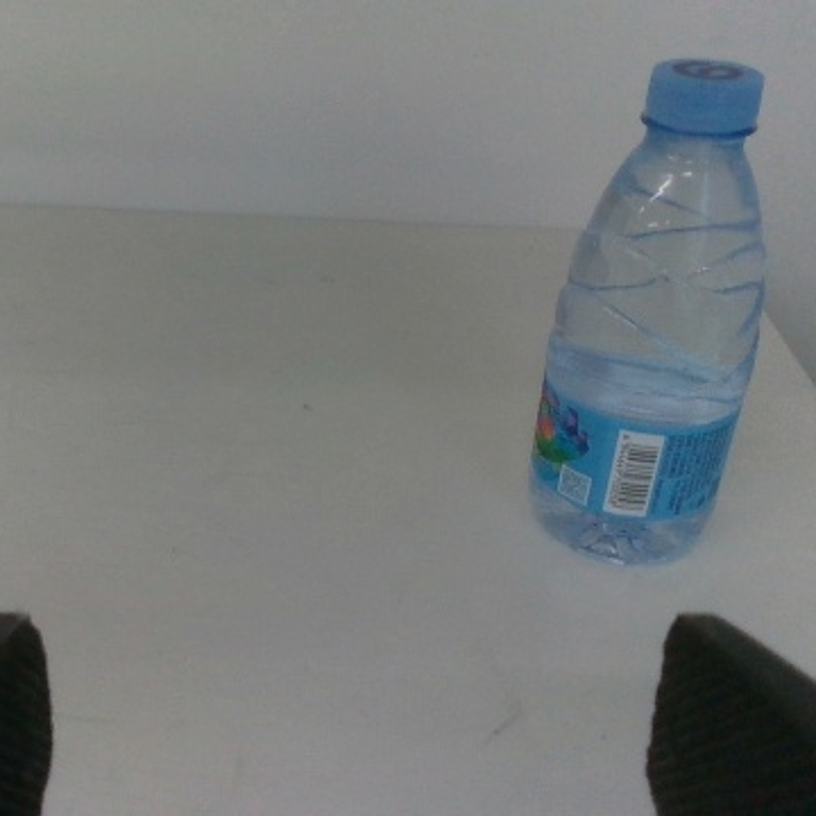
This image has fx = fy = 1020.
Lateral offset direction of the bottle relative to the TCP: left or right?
right
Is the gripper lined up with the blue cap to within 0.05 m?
no
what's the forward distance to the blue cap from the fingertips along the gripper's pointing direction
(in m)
0.202 m
